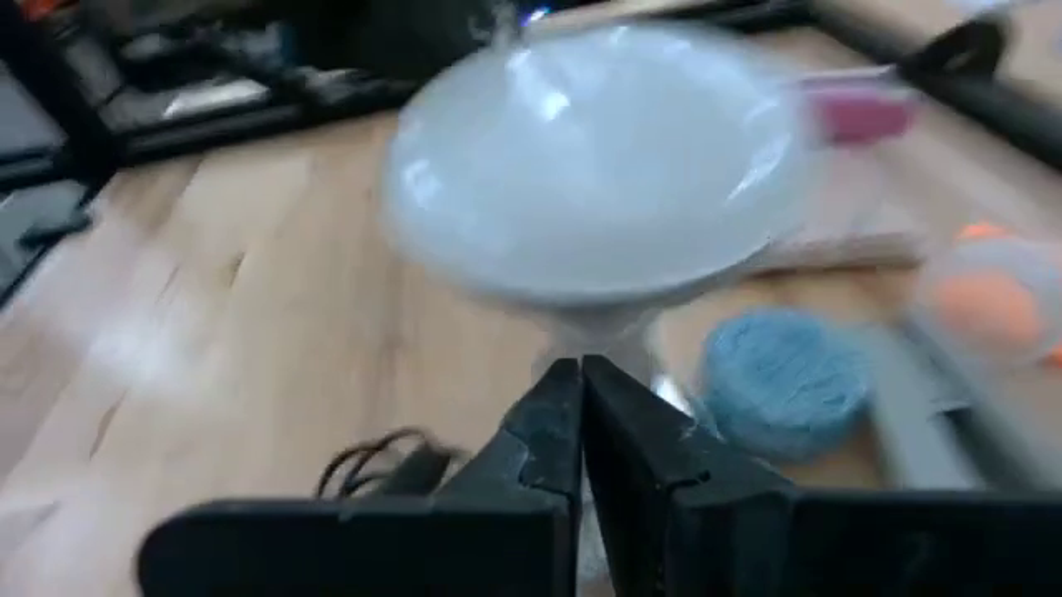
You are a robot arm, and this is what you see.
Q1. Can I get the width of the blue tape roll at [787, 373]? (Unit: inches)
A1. 2.4 inches

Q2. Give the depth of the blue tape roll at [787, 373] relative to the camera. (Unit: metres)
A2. 0.208 metres

